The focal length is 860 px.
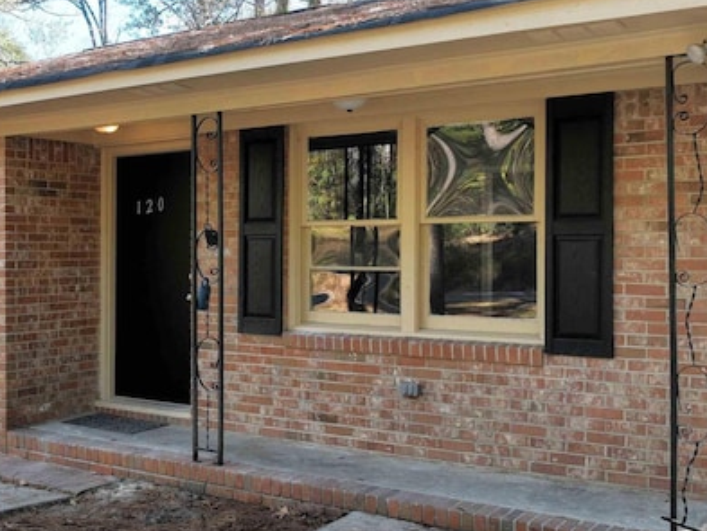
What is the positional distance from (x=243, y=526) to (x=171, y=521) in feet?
1.39

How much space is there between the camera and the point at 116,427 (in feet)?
20.8

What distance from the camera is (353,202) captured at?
583 centimetres

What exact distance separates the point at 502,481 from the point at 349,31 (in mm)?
2643

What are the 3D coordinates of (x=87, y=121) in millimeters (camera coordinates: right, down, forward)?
(-1884, -1019, 5943)

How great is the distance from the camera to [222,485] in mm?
5113

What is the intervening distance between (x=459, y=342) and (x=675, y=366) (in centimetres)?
160

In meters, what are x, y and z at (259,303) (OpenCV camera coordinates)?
(-0.66, 0.26, 5.97)

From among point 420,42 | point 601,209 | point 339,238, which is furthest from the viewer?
point 339,238

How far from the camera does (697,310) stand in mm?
4678

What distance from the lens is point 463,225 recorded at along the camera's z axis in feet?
18.1

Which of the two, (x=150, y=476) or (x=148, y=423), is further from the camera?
(x=148, y=423)

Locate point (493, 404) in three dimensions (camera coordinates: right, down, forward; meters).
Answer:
(0.83, 0.83, 5.22)

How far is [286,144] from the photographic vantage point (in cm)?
591

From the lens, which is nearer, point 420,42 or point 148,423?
point 420,42

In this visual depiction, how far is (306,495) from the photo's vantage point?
4.85 m

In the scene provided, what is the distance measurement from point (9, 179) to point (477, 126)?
3.46 meters

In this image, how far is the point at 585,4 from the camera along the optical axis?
3.75m

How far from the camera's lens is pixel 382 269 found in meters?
5.77

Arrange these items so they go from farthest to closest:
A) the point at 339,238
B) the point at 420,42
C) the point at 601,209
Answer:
the point at 339,238 > the point at 601,209 > the point at 420,42

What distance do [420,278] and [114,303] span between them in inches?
110

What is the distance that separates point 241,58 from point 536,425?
8.82 ft

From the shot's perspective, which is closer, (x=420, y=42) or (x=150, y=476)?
(x=420, y=42)
